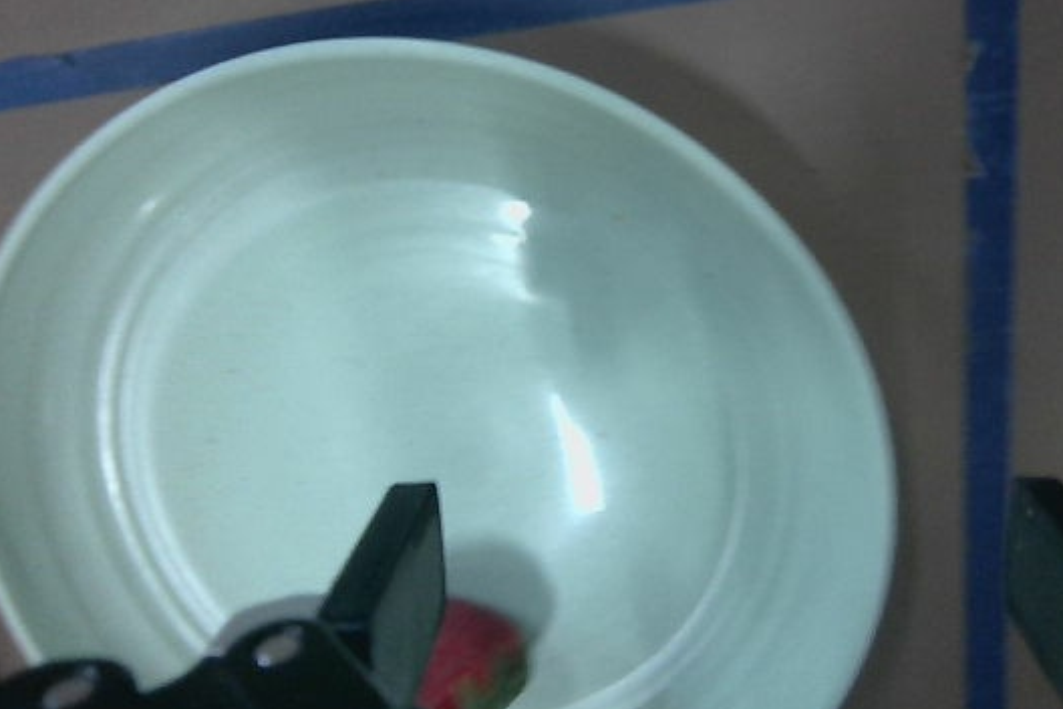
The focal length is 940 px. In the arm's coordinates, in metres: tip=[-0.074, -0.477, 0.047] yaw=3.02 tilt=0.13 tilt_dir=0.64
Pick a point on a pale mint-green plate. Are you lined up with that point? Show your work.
Pale mint-green plate: at (341, 268)
Going straight down, the gripper lands at: (731, 408)
Offset right in the picture ≈ -0.083 m
Offset up in the picture ≈ 0.029 m
Picture right, in the arm's axes = (cos(yaw), sin(yaw)) = (cos(3.02), sin(3.02)) = (-0.993, 0.121)
Picture up, in the arm's axes = (-sin(yaw), cos(yaw)) = (-0.121, -0.993)
Move = offset right × picture right + offset up × picture up = -0.083 × (-0.993, 0.121) + 0.029 × (-0.121, -0.993) = (0.079, -0.039) m
Target = tip + move = (-0.074, -0.477) + (0.079, -0.039) = (0.005, -0.516) m
Length of the move = √(0.079² + (-0.039)²) = 0.088 m
Lined up (within 0.02 m)? 0.088 ≥ 0.02, so no
